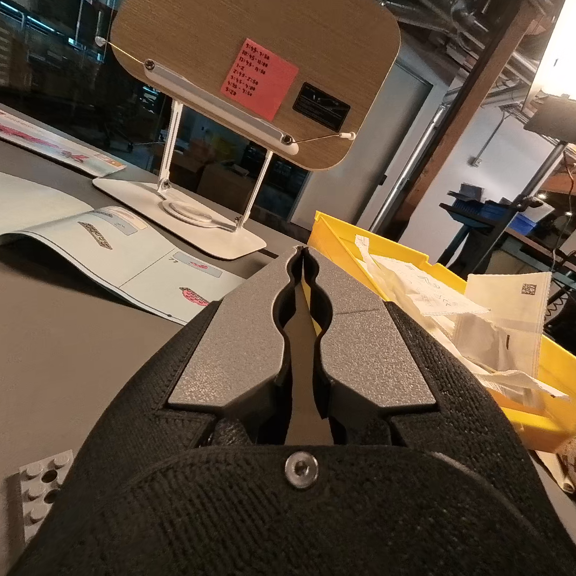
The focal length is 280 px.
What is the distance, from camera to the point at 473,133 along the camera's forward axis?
4082 mm

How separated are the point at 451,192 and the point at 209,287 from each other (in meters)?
2.540

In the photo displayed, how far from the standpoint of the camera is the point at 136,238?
28.8 centimetres

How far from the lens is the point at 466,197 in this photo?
210.6 centimetres

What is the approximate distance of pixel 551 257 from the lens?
73.39 inches

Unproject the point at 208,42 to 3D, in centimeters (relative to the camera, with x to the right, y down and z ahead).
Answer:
(-10.2, -32.0, 35.7)

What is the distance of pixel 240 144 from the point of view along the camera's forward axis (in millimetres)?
4349

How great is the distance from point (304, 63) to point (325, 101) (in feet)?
0.179

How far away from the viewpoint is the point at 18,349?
16.2 centimetres

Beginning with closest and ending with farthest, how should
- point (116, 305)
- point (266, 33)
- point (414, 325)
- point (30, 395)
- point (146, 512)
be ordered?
1. point (146, 512)
2. point (414, 325)
3. point (30, 395)
4. point (116, 305)
5. point (266, 33)

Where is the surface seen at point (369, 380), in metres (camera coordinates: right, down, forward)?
(0.020, 0.023, 0.070)

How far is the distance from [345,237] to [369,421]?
0.383 meters

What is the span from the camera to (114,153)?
3.139 meters

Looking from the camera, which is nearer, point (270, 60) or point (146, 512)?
point (146, 512)

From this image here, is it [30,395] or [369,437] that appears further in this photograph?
[30,395]

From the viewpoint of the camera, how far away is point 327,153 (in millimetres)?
374

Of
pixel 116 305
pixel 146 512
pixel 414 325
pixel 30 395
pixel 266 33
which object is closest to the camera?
pixel 146 512

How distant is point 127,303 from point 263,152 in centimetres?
455.7

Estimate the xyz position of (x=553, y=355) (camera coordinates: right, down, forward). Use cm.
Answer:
(25.2, 6.4, 25.6)

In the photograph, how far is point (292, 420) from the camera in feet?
0.659

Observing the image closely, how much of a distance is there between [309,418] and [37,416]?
151 mm

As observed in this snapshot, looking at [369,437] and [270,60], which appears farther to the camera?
[270,60]
